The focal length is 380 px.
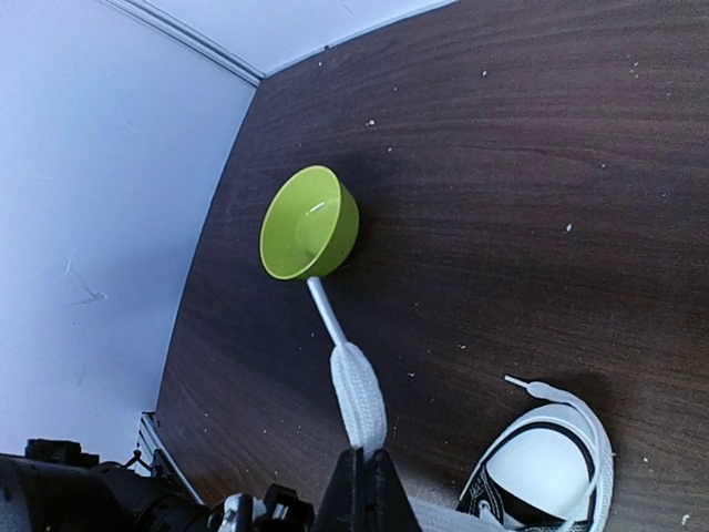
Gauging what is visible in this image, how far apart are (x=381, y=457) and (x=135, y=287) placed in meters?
0.66

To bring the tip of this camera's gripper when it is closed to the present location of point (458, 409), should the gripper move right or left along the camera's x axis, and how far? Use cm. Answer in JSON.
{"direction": "right", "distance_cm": 6.8}

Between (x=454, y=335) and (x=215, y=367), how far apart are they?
348 mm

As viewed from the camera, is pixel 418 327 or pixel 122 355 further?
pixel 122 355

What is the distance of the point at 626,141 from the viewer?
0.21 m

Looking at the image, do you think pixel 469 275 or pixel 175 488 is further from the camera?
pixel 175 488

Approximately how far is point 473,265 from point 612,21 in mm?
259

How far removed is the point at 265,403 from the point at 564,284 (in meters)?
0.32

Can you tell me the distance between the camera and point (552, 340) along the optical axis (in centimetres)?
21.8

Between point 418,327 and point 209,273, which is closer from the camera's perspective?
point 418,327

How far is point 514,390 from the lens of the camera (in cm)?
22.5

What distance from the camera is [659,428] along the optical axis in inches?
6.10

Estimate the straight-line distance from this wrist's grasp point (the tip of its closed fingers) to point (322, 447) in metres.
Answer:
0.25

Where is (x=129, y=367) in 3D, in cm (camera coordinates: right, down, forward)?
(-43.3, 19.4, 59.5)

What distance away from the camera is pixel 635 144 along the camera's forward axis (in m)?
0.21

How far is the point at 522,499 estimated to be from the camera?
0.17m

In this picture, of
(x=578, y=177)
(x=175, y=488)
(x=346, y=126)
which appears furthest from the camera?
(x=175, y=488)

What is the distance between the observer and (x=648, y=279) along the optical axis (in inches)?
7.27

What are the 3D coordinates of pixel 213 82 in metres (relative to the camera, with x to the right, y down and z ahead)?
(-0.296, -0.365, 0.658)

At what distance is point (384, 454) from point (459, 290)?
0.665 ft

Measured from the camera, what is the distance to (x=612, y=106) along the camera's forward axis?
8.79 inches

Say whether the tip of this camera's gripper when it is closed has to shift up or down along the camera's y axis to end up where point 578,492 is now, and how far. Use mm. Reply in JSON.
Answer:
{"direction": "down", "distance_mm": 65}

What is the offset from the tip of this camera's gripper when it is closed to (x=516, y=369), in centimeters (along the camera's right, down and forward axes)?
(10.2, 1.6, 13.7)

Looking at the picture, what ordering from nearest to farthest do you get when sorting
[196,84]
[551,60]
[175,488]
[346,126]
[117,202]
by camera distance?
[551,60] → [346,126] → [175,488] → [117,202] → [196,84]

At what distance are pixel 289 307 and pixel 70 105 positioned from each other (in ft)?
1.74

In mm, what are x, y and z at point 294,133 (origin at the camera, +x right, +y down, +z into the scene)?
(-94, -185, 509)

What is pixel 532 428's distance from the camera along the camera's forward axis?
17.7cm
